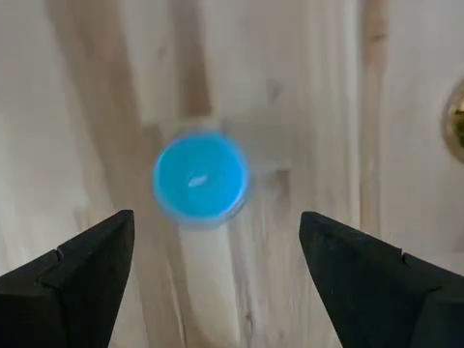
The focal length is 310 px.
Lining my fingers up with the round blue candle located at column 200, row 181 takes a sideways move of 0.5 cm left.
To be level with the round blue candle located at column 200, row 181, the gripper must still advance 6.2 cm.
